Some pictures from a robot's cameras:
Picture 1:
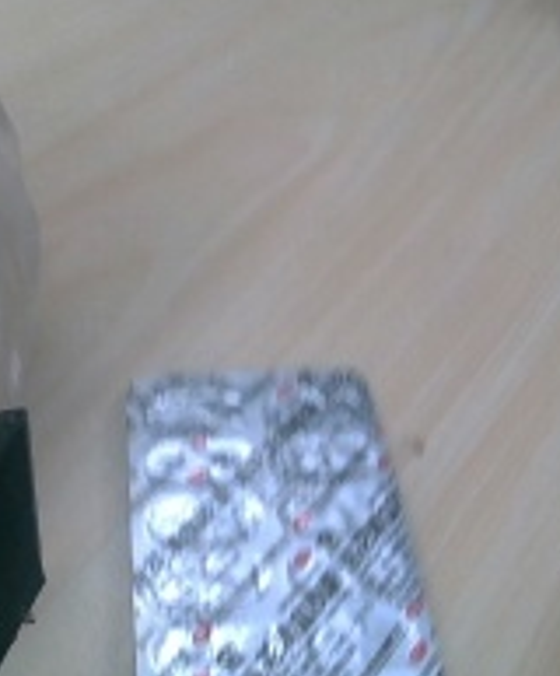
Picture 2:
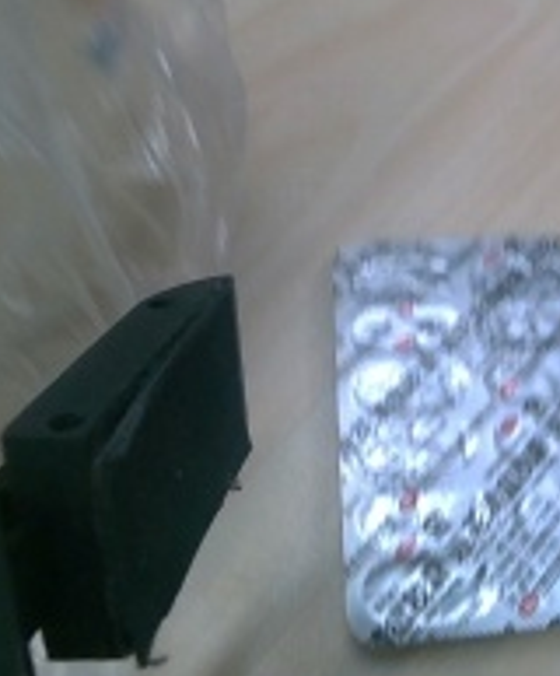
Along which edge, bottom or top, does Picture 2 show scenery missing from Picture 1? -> Bottom
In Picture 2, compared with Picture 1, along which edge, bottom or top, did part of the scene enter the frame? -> Bottom
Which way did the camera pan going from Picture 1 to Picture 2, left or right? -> Left
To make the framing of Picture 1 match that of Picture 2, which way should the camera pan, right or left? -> Left
